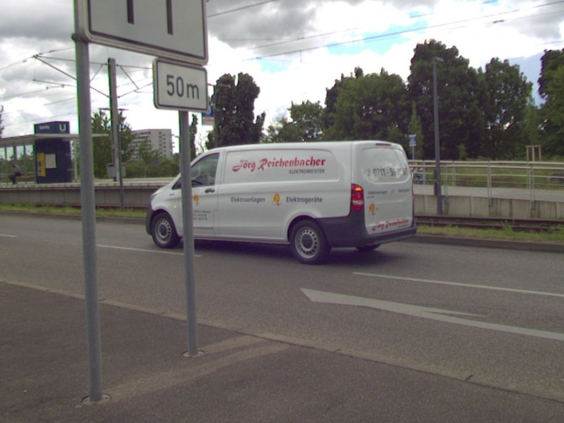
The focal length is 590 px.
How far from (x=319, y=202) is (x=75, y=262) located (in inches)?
170

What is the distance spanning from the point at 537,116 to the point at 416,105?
31.4ft

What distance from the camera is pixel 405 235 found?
26.1 feet

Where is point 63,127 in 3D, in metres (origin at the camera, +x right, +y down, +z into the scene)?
(-12.85, -4.79, 34.44)

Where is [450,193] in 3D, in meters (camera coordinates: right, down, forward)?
(2.59, -0.28, 8.99)

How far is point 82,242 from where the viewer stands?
12.8 metres

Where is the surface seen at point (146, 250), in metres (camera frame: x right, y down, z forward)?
(-2.59, 0.71, 11.37)

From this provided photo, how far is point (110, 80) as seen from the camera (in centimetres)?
3094

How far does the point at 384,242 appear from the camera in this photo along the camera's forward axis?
322 inches

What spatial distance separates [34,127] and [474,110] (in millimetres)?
29710

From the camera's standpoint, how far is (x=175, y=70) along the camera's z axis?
13.4 feet

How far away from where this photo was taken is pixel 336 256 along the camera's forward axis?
857 cm

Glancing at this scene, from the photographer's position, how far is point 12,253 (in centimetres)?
1122

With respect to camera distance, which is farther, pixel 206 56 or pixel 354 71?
pixel 354 71

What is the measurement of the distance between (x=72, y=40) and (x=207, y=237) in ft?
23.9

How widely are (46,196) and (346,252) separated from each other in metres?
27.2

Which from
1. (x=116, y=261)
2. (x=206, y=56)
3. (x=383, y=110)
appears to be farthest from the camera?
(x=383, y=110)

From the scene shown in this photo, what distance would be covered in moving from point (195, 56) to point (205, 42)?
172 millimetres

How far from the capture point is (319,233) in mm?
8794

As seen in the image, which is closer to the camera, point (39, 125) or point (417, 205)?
point (417, 205)

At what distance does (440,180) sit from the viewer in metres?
8.72

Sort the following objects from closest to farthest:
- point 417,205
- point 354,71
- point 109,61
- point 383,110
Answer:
point 417,205 < point 109,61 < point 383,110 < point 354,71
